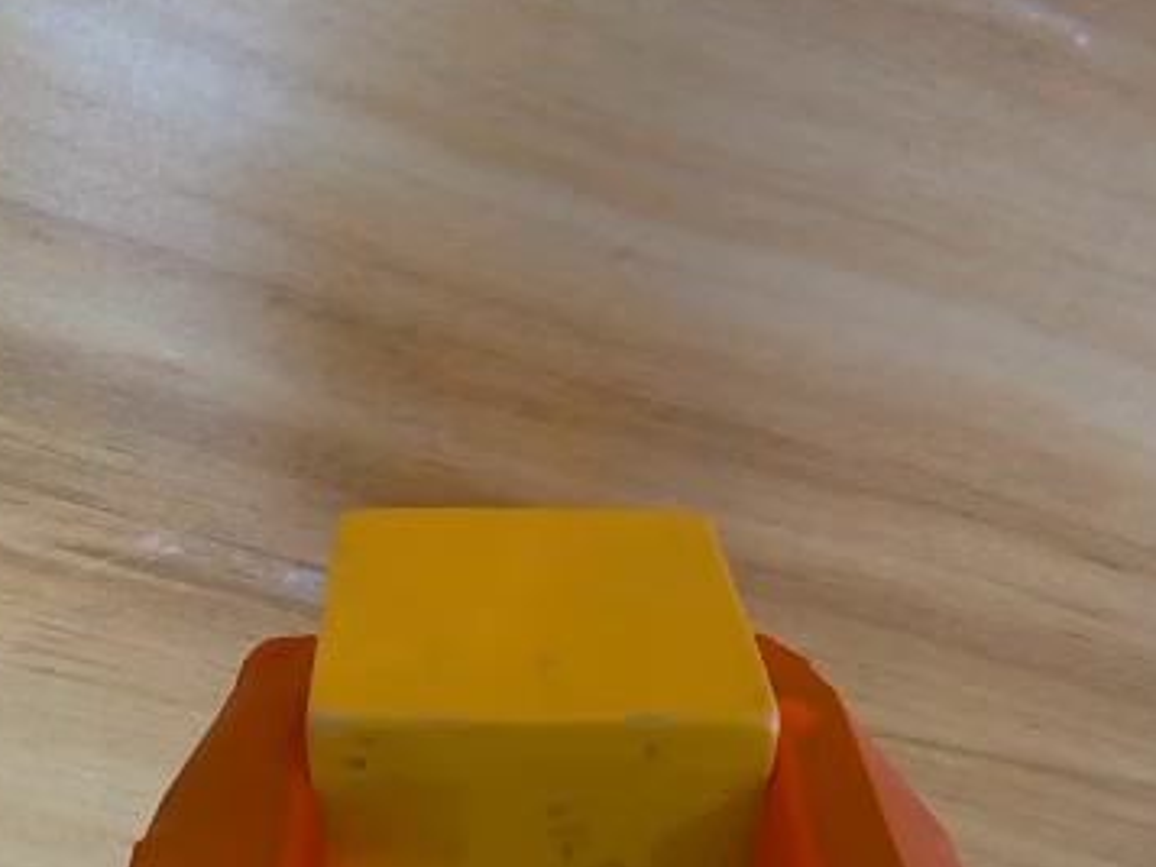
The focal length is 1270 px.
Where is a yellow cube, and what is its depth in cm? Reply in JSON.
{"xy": [545, 719], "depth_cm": 11.0}
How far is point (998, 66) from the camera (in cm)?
14.0
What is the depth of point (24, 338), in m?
0.152
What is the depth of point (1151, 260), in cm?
15.4
